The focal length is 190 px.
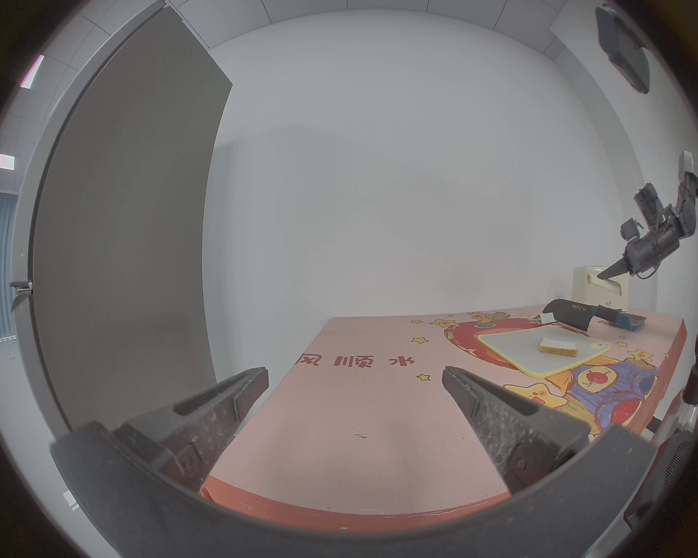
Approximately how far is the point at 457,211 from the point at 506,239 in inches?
9.00

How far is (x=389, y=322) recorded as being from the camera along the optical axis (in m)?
0.556

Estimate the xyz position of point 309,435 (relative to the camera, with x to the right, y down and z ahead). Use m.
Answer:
(-0.041, 0.154, 0.151)

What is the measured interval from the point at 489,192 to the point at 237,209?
0.975 m

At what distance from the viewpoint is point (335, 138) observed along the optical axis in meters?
0.633

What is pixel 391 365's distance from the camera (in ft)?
0.969

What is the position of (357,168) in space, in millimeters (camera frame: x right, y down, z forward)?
(20, -389, 634)

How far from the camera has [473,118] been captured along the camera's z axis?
603mm

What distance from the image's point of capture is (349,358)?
0.330 meters

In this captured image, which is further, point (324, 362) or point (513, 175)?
point (513, 175)

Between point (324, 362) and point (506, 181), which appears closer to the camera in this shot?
point (324, 362)

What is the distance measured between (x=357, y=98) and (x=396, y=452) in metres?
1.019

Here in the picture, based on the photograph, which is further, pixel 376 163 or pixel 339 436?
pixel 376 163

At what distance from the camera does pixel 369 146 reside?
0.629 m

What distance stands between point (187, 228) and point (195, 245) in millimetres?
53

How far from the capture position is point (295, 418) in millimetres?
174

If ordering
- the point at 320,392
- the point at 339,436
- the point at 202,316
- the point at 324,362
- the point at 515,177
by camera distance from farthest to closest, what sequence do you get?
the point at 515,177, the point at 202,316, the point at 324,362, the point at 320,392, the point at 339,436

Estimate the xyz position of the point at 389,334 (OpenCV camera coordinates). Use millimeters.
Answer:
(92, 139, 455)

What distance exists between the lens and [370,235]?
63.9 centimetres

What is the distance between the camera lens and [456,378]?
0.083 meters

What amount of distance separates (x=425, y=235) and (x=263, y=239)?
0.572 meters

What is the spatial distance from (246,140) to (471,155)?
925 millimetres

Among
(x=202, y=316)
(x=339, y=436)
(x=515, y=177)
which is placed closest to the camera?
(x=339, y=436)
